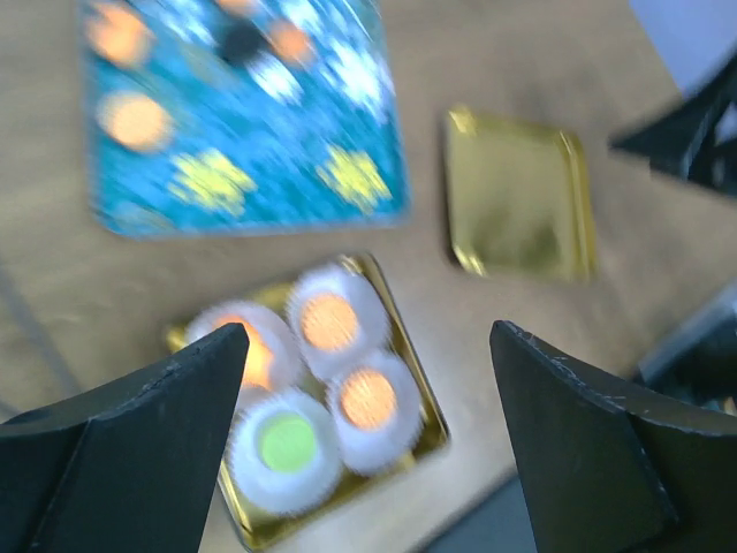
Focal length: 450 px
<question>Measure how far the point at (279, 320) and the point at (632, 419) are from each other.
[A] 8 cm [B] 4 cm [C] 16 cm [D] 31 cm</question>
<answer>[D]</answer>
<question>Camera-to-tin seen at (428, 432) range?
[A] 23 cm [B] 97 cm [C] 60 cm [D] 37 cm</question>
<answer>[D]</answer>
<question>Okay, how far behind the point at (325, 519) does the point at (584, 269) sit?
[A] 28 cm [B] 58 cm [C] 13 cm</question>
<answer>[C]</answer>
